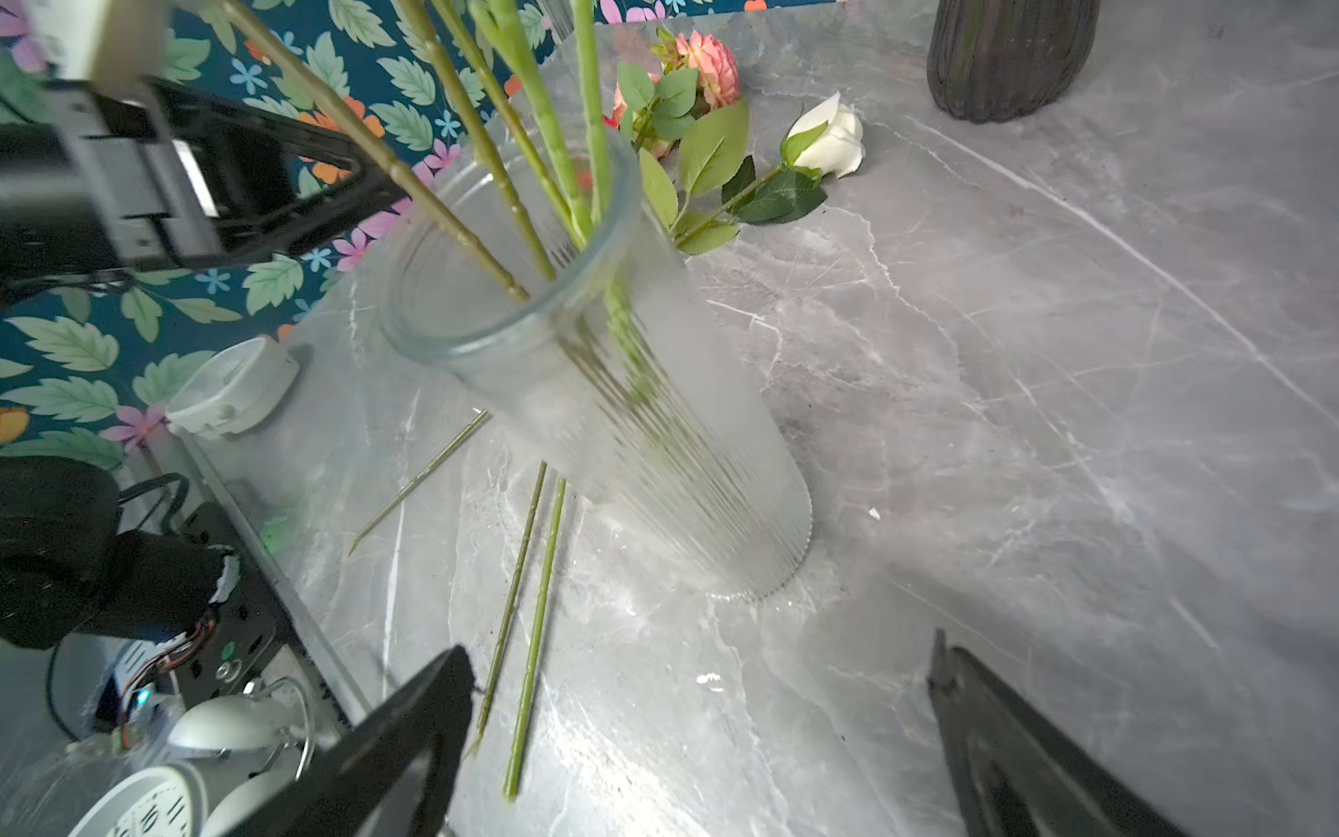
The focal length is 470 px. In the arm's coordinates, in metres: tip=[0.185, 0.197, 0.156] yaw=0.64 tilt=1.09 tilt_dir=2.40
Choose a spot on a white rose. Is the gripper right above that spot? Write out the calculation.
White rose: pixel (830, 149)
Going straight down, the gripper lands at: (808, 707)
Error right in the image ≈ 0.066 m
Error up in the image ≈ 0.323 m
Image right, in the arm's axes = (cos(yaw), sin(yaw)) = (cos(0.64), sin(0.64)) = (0.802, 0.597)
Image up, in the arm's axes = (-sin(yaw), cos(yaw)) = (-0.597, 0.802)
Move = error right × image right + error up × image up = 0.066 × (0.802, 0.597) + 0.323 × (-0.597, 0.802) = (-0.140, 0.298) m
Target = tip + move = (0.185, 0.197) + (-0.140, 0.298) = (0.045, 0.495) m
Distance to move = √((-0.140)² + 0.298²) = 0.329 m
Lined up (within 0.02 m)? 0.329 ≥ 0.02, so no
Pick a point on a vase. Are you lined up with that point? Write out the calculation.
Vase: pixel (1006, 47)
Going straight down, the gripper lands at: (808, 707)
Error right in the image ≈ 0.184 m
Error up in the image ≈ 0.343 m
Image right, in the arm's axes = (cos(yaw), sin(yaw)) = (cos(0.64), sin(0.64)) = (0.802, 0.597)
Image up, in the arm's axes = (-sin(yaw), cos(yaw)) = (-0.597, 0.802)
Move = error right × image right + error up × image up = 0.184 × (0.802, 0.597) + 0.343 × (-0.597, 0.802) = (-0.057, 0.385) m
Target = tip + move = (0.185, 0.197) + (-0.057, 0.385) = (0.128, 0.582) m
Distance to move = √((-0.057)² + 0.385²) = 0.389 m
Lined up (within 0.02 m)? 0.389 ≥ 0.02, so no
